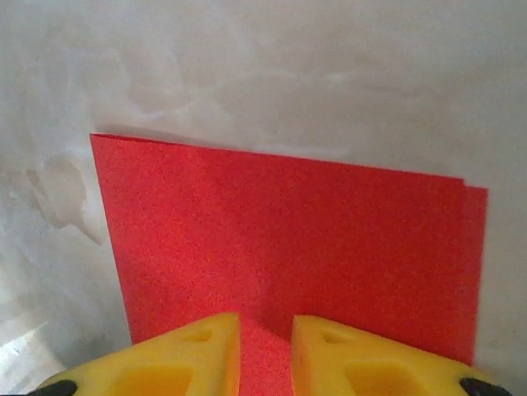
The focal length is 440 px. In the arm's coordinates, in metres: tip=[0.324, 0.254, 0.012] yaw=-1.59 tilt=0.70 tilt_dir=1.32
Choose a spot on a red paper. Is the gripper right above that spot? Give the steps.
Red paper: pixel (268, 237)
Spot straight below the gripper: (280, 331)
Error right in the picture ≈ -0.002 m
Error up in the picture ≈ 0.022 m
Picture right, in the arm's axes = (cos(yaw), sin(yaw)) = (cos(-1.59), sin(-1.59)) = (-0.019, -1.000)
Picture up, in the arm's axes = (-sin(yaw), cos(yaw)) = (1.000, -0.019)
Move = error right × picture right + error up × picture up = -0.002 × (-0.019, -1.000) + 0.022 × (1.000, -0.019) = (0.022, 0.002) m
Goal = tip + move = (0.324, 0.254) + (0.022, 0.002) = (0.346, 0.256) m
Length of the move = √(0.022² + 0.002²) = 0.022 m
Lined up (within 0.02 m)? 0.022 ≥ 0.02, so no
